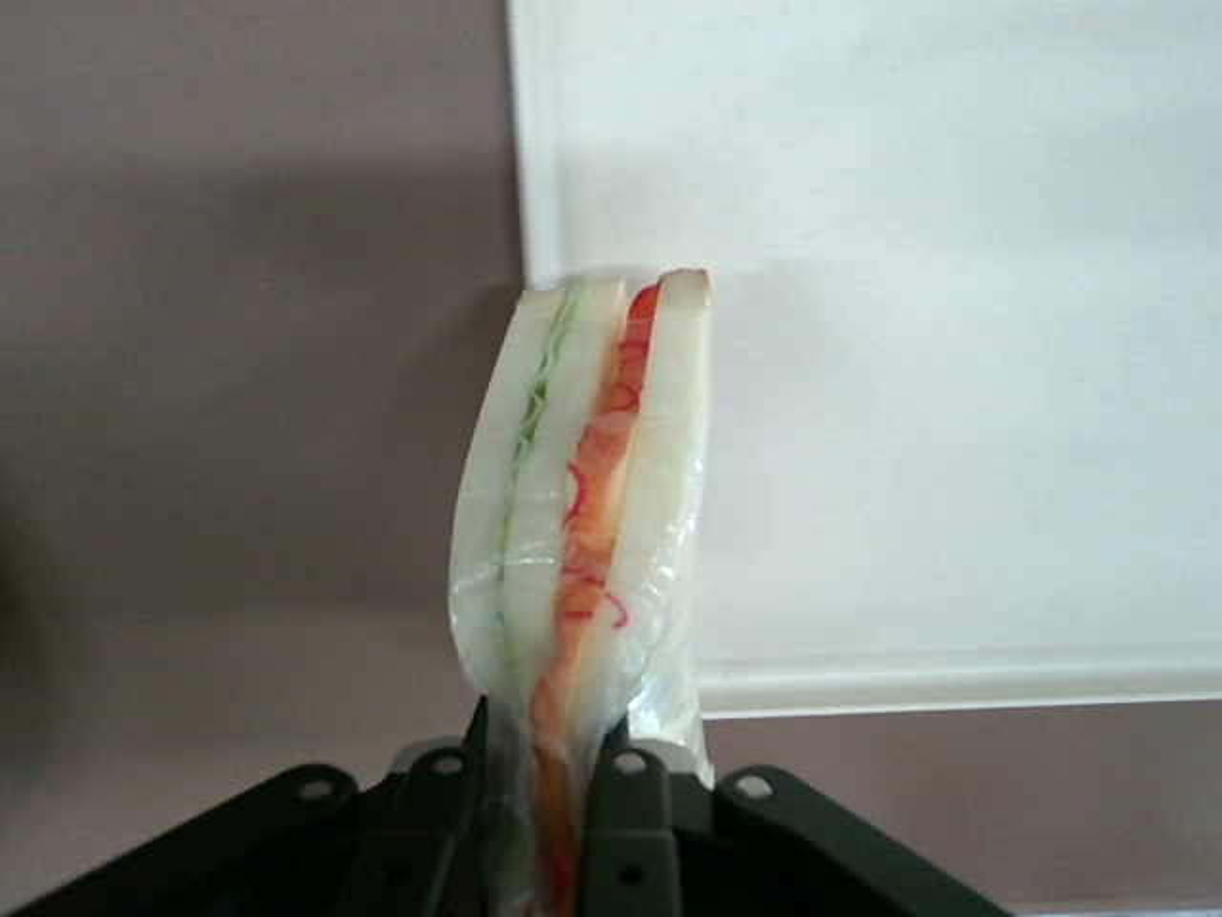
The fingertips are 101 millimetres off the table.
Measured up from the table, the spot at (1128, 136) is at 0 millimetres.
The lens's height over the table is 225 millimetres.
